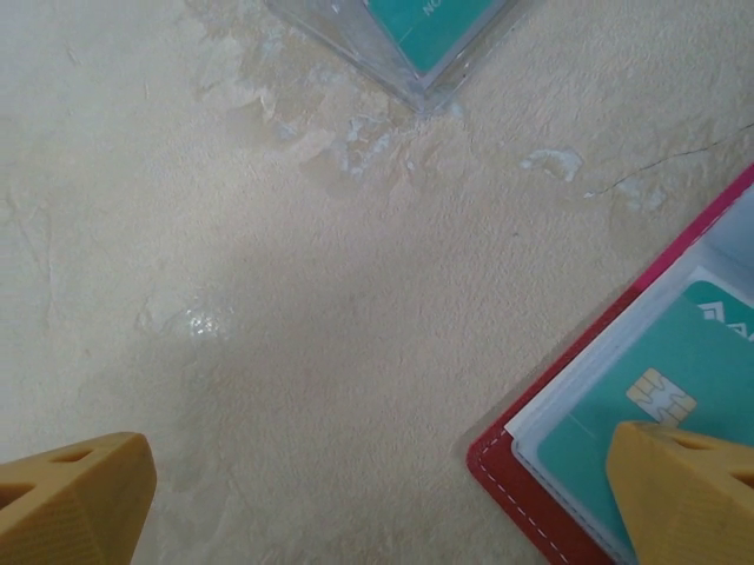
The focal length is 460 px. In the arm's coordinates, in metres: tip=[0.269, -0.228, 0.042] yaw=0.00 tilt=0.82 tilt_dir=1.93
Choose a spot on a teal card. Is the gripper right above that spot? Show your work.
Teal card: pixel (707, 365)
Where the gripper would land: (414, 441)
Offset right in the image ≈ 0.065 m
Offset up in the image ≈ 0.016 m
Image right, in the arm's axes = (cos(yaw), sin(yaw)) = (cos(0.00), sin(0.00)) = (1.000, 0.000)
Image up, in the arm's axes = (-sin(yaw), cos(yaw)) = (0.000, 1.000)
Move = offset right * image right + offset up * image up = 0.065 * (1.000, 0.000) + 0.016 * (0.000, 1.000) = (0.065, 0.016) m
Goal = tip + move = (0.269, -0.228) + (0.065, 0.016) = (0.334, -0.212) m
Length of the move = sqrt(0.065^2 + 0.016^2) = 0.067 m
Lined up (within 0.02 m)? 0.067 >= 0.02, so no
